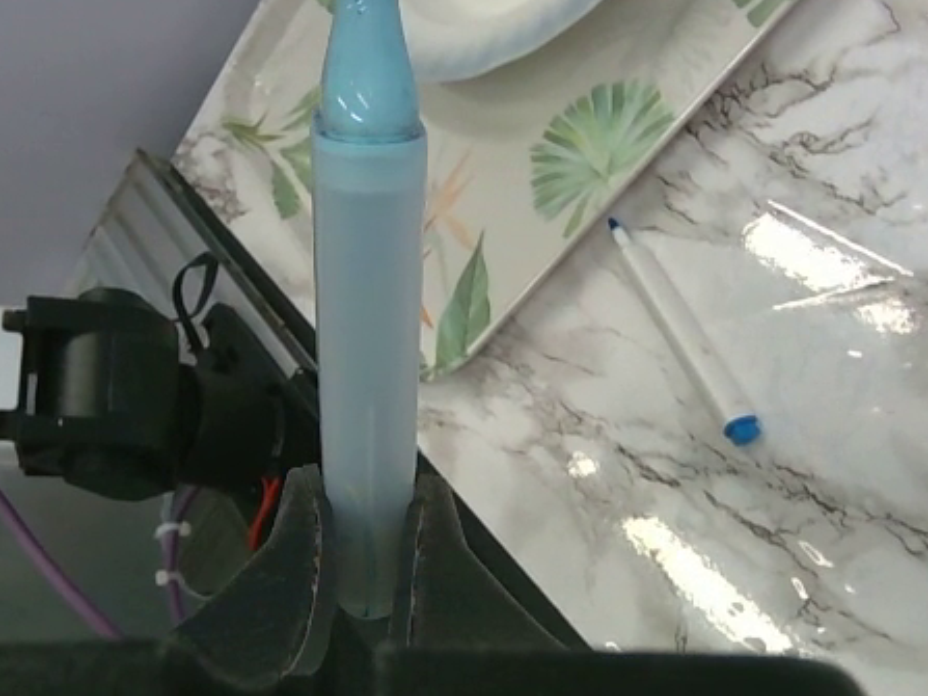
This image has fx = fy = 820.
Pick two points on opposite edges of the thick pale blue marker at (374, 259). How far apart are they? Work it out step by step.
Actual span ≈ 1.3 cm
Edge pixels: (315, 261), (419, 258)
Span in pixels = √((419 − 315)² + (261 − 258)²) = 104 px
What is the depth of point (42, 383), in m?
0.349
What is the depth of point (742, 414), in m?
0.299
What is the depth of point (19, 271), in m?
0.634
